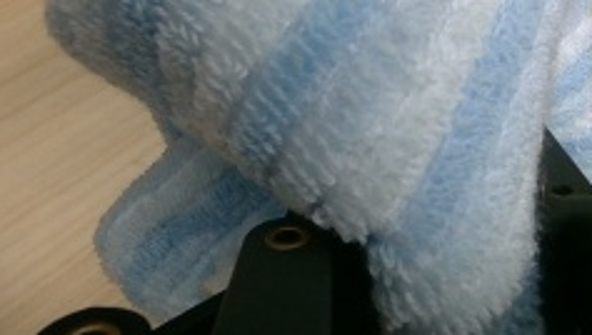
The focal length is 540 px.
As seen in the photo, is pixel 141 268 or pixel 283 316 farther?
pixel 141 268

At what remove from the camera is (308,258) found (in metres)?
0.073

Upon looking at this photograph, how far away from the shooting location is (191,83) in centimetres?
8.0

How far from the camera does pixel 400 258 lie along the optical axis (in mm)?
73

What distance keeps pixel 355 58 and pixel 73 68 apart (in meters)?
0.215

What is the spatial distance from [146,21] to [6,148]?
19.4 cm

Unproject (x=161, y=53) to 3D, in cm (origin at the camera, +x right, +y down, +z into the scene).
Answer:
(-1.9, -1.6, 8.0)

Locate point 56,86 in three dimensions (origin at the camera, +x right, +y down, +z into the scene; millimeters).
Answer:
(-104, -36, 254)

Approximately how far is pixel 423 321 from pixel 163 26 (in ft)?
0.177

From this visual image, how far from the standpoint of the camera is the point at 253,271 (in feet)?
0.234

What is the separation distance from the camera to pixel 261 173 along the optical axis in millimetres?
79

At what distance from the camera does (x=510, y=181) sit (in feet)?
0.241

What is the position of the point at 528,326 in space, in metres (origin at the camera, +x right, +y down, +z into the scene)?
(0.032, 0.022, 0.073)

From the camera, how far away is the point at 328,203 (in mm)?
75

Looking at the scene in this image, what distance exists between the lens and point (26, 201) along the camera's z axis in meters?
0.242

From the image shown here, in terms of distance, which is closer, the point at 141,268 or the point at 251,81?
the point at 251,81

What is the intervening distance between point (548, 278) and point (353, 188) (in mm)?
32

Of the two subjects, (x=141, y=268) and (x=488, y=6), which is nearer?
(x=488, y=6)

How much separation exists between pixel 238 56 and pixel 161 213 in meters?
0.042

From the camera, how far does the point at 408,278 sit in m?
0.073

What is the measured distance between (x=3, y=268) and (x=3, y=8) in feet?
0.379
